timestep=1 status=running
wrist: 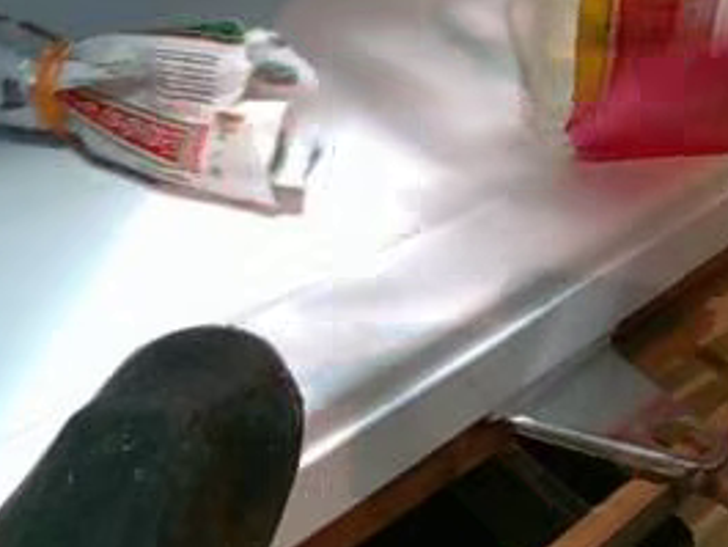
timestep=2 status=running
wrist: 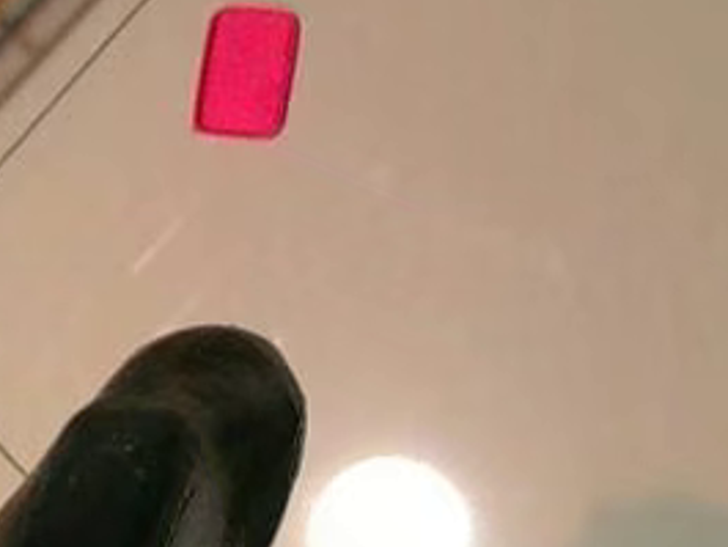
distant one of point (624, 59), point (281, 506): point (624, 59)
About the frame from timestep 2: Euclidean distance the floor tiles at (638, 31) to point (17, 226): 45.1 cm
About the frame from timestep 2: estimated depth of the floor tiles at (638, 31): 72.6 cm
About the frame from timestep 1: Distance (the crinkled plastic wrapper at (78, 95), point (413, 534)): 12.9 cm
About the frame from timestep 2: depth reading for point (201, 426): 7.8 cm
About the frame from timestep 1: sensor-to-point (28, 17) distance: 34.4 cm
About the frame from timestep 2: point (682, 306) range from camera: 68.9 cm
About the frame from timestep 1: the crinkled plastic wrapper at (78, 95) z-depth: 26.6 cm
